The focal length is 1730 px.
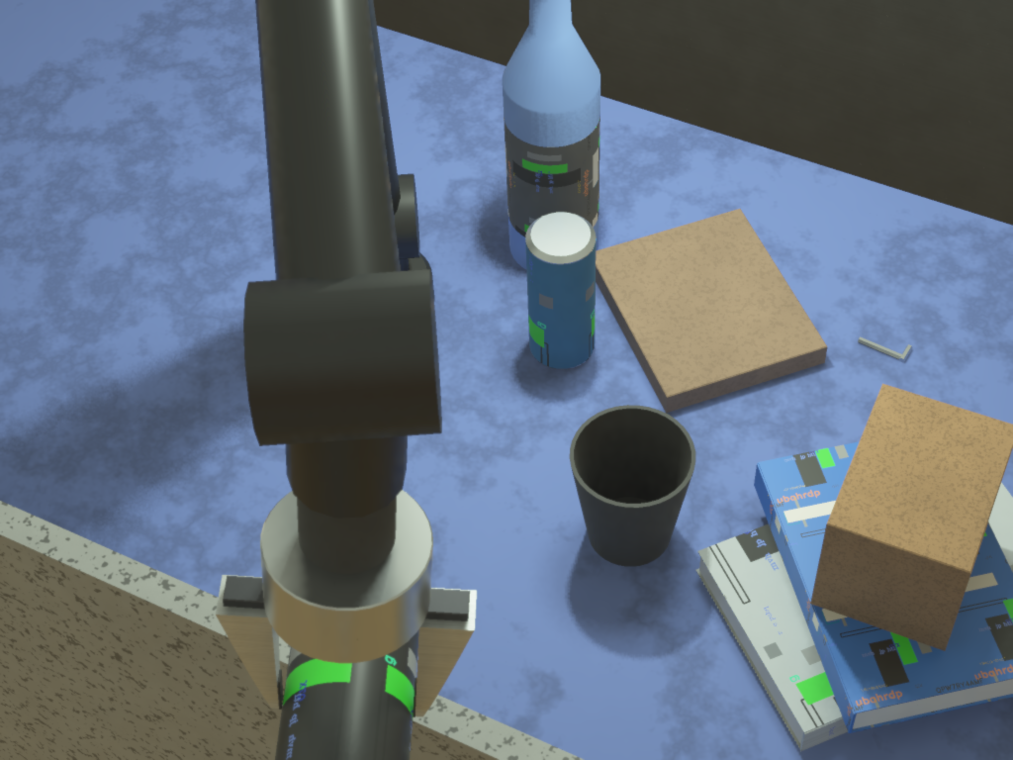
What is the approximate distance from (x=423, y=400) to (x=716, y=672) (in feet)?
2.018

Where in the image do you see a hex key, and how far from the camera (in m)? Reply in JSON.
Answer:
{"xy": [886, 350], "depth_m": 1.385}

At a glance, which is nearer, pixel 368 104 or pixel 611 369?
pixel 368 104

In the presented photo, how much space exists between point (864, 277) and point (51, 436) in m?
0.675

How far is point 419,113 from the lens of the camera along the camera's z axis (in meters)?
1.581

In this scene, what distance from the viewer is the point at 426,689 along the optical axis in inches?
33.32

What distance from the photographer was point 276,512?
0.780m

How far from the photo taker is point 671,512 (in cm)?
121.6

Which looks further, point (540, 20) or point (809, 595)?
point (540, 20)

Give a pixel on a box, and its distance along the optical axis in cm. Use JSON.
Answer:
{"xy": [706, 310], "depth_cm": 139.5}

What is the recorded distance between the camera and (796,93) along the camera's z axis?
6.248 feet

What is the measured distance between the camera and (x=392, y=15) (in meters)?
2.116

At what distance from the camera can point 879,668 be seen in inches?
45.34

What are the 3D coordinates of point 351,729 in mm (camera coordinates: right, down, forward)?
(-74, 168, 828)

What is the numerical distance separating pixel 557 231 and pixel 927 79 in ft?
2.222

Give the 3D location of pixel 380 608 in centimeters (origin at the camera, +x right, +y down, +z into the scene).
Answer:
(-5.5, 9.9, 75.1)

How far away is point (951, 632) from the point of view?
1.138 metres

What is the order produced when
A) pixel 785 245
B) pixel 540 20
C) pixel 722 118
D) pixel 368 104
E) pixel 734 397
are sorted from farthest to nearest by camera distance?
1. pixel 722 118
2. pixel 785 245
3. pixel 734 397
4. pixel 540 20
5. pixel 368 104

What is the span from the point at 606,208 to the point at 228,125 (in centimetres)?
36.1
